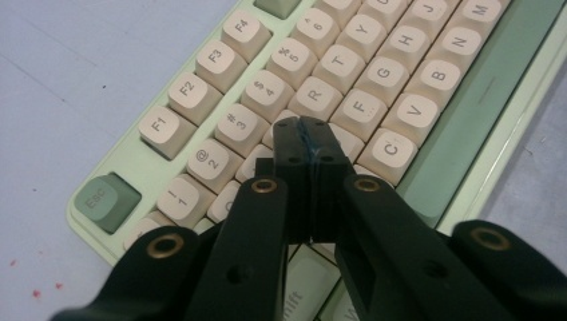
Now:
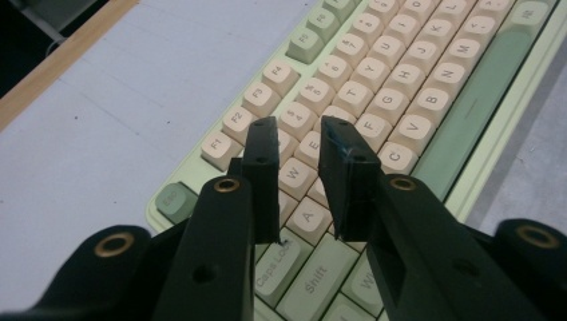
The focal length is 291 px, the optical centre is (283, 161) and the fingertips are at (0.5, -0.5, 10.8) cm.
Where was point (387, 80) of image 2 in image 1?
[382, 47]
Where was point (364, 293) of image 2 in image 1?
out of view
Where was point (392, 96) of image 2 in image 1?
[390, 69]
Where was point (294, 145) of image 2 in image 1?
[264, 127]
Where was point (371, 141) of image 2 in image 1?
[361, 127]
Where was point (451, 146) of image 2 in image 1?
[460, 137]
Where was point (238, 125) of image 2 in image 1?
[189, 98]
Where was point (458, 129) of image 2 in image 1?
[469, 115]
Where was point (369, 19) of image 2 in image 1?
out of view
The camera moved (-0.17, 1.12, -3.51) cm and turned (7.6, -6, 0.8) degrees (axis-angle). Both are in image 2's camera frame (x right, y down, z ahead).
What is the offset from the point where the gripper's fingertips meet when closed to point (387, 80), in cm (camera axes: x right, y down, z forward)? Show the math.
Same point in image 1: (382, 47)
Lens distortion: small
Without the rotation = (382, 47) rotated by (-7.6, 6, -0.8) degrees = (411, 84)
Disparity in x = 411 − 387 = 24 px
Pixels from centre = 411 − 283 = 128 px
Depth = (focal length × move right − pixels from centre × move ahead) ÷ disparity = (291 × (-0.17) − 128 × (-3.51)) ÷ 24 = (-49.47 − (-449.28)) ÷ 24 = 399.81 ÷ 24 = 16.7 cm
Right of the camera = (x − centre x) × depth ÷ focal length = (387 − 283) × 16.7 ÷ 291 = 6.0 cm
Down from the camera = (y − centre y) × depth ÷ focal length = (80 − 161) × 16.7 ÷ 291 = -4.6 cm
Offset = (right, down, depth) − fingertips = (6.0, -4.6, 16.7) − (0.5, -0.5, 10.8) = (5.5, -4.1, 5.9) cm
Between the fingers? no
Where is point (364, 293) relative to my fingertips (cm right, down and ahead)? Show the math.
Same point in image 1: out of view, so can't triangulate
Estimated depth ≈ 11.8 cm
Right of the camera = (x − centre x) × depth ÷ focal length = (364 − 283) × 11.8 ÷ 291 = 3.3 cm
Down from the camera = (y − centre y) × depth ÷ focal length = (293 − 161) × 11.8 ÷ 291 = 5.4 cm
Offset = (right, down, depth) − fingertips = (3.3, 5.4, 11.8) − (0.5, -0.5, 10.8) = (2.8, 5.9, 1.0) cm
Between the fingers? no
